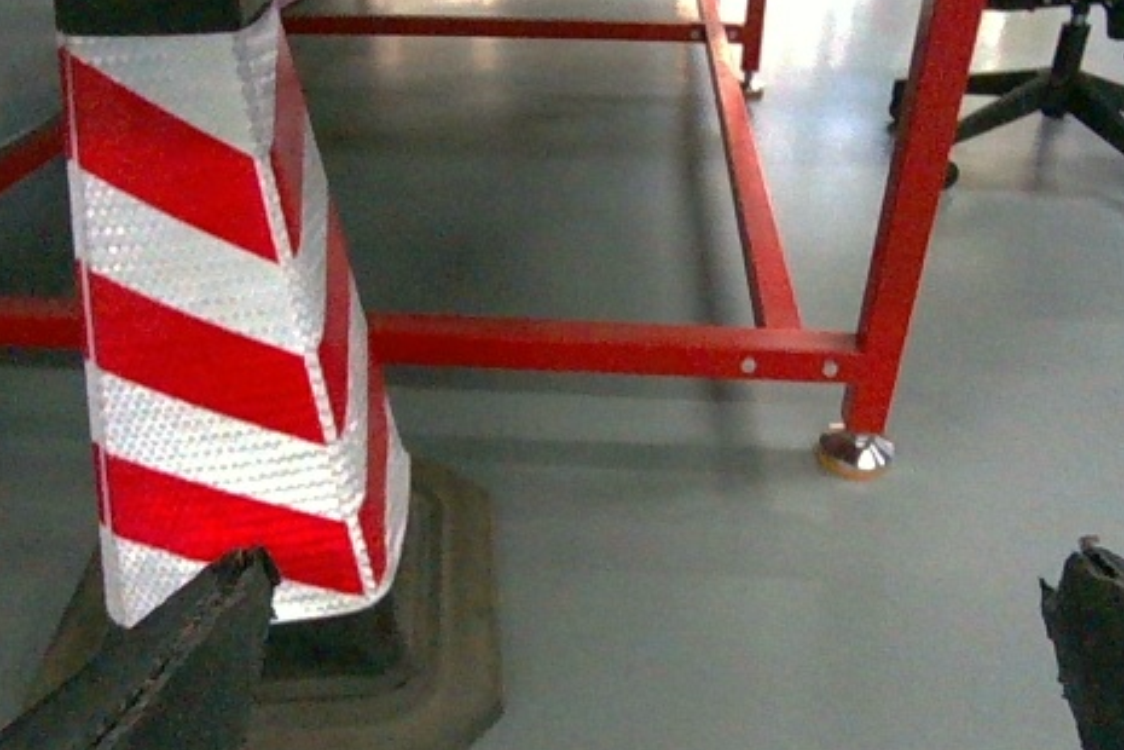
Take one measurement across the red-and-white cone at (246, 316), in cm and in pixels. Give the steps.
True span ~ 19.4 cm
Opposite edges: (87, 330), (359, 307)
Span in pixels = sqrt((359 - 87)**2 + (330 - 307)**2) = 273 px
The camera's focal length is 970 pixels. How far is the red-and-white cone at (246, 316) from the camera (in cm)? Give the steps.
Depth = focal length * true span / span in pixels = 970 * 19.4 / 273 = 68.9 cm
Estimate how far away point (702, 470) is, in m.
1.041
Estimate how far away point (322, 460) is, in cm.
67.0
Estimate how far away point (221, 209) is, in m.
0.589
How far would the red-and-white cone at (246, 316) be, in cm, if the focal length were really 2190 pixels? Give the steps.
Depth = focal length * true span / span in pixels = 2190 * 19.4 / 273 = 155.6 cm
